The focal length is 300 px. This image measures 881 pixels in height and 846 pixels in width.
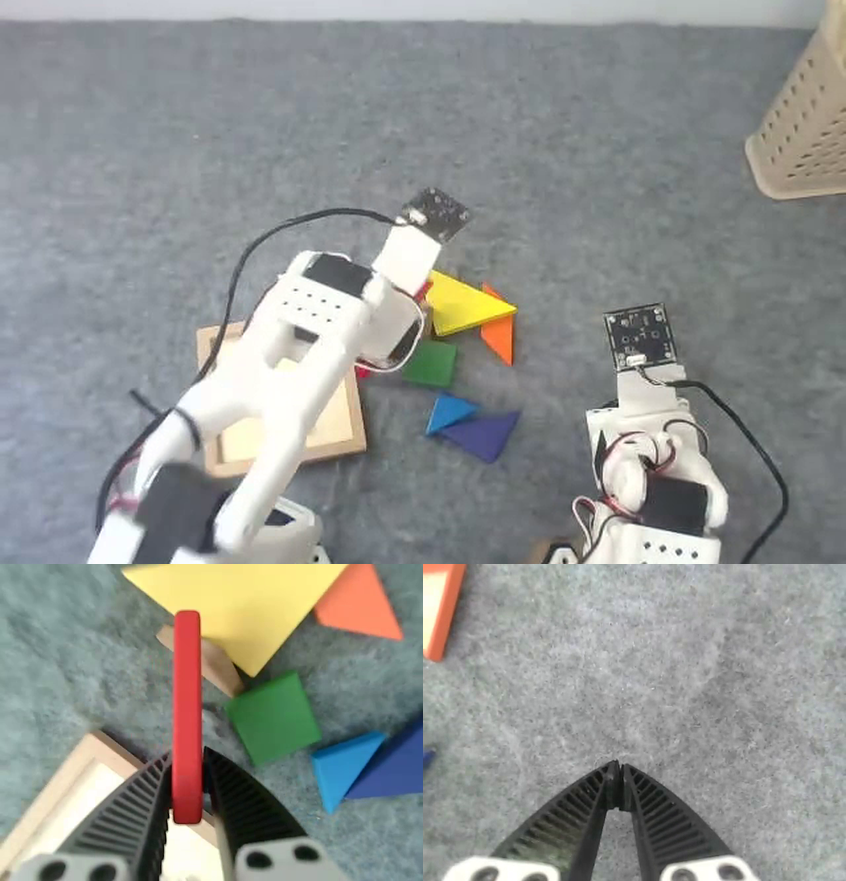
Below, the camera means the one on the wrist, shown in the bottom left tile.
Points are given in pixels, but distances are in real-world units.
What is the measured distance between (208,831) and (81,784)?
74mm

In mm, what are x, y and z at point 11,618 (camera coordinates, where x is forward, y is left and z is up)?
(136, 90, 48)

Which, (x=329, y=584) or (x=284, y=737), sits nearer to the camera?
(x=329, y=584)

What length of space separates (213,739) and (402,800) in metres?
0.107

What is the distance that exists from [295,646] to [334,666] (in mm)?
21

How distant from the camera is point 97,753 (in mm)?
151

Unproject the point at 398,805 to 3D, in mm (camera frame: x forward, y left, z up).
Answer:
(161, -101, -45)

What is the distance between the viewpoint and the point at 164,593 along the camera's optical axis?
0.396 feet

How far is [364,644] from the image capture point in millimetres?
135

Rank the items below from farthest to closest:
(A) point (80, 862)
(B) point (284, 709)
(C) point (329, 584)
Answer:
(B) point (284, 709) > (C) point (329, 584) > (A) point (80, 862)

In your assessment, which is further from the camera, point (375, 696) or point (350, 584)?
point (375, 696)

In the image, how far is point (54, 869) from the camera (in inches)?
2.79

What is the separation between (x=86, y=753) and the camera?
152 mm

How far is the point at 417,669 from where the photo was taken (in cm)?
13.8

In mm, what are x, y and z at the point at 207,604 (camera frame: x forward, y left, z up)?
(121, 1, 48)

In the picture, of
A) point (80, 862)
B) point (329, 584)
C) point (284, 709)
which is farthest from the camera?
point (284, 709)

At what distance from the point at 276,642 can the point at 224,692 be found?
3.4 centimetres

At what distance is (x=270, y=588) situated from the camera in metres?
0.116

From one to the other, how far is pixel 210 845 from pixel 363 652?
12.9 centimetres

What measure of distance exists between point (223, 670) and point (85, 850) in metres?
0.089

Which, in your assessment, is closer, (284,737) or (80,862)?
(80,862)

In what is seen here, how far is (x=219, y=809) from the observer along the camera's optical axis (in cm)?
9.5

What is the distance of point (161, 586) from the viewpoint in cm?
12.0
